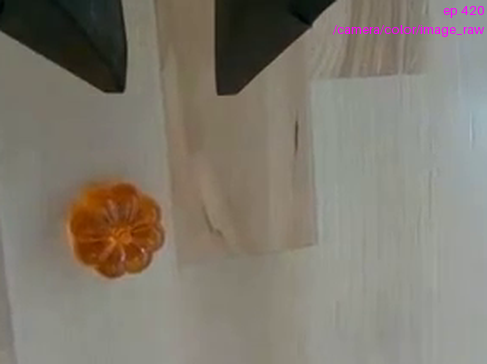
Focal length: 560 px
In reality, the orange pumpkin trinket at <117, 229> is 2.3 cm wide.
